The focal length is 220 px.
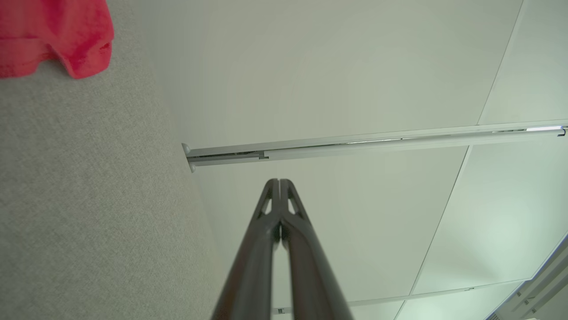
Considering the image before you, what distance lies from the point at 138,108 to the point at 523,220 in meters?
1.614

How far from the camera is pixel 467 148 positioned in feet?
2.642

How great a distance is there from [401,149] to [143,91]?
2.581 feet

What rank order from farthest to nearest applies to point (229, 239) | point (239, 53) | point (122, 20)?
point (229, 239), point (239, 53), point (122, 20)

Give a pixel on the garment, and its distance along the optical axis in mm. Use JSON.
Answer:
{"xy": [62, 35], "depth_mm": 140}

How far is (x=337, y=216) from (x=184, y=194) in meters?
0.698

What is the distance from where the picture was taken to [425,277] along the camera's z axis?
3.934ft

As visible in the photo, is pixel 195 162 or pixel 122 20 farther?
pixel 195 162

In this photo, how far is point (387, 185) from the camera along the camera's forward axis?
858 mm

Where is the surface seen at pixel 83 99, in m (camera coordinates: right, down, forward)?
(-0.169, -0.059, 0.175)

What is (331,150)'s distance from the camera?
0.768m

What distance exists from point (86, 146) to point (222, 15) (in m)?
0.527

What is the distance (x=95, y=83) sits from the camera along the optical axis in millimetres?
190

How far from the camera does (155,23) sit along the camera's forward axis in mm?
541

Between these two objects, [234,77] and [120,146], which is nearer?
[120,146]

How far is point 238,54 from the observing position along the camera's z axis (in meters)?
0.595

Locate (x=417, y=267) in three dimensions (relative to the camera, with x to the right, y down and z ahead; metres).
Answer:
(0.708, 0.523, 1.143)

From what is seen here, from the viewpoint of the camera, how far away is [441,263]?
1147 millimetres
